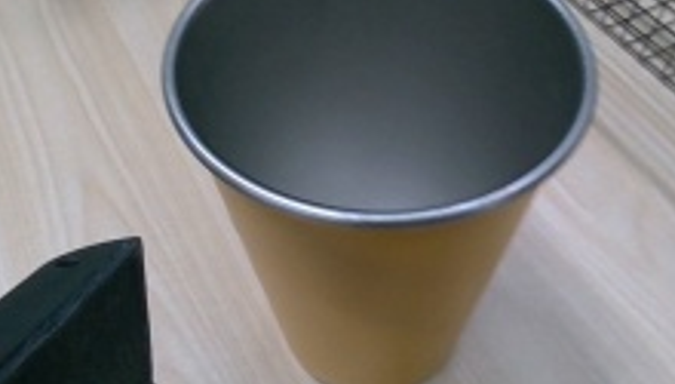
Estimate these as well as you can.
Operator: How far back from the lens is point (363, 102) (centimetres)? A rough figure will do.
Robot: Looks like 19 centimetres.
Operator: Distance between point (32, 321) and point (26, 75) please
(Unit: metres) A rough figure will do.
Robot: Around 0.25 metres.
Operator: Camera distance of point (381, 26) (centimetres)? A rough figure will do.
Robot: Close to 17 centimetres.
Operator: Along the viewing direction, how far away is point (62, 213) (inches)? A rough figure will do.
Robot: The depth is 10 inches.
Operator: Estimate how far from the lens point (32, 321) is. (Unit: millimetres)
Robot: Maybe 71 millimetres.
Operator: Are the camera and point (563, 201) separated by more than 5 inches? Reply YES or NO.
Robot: YES
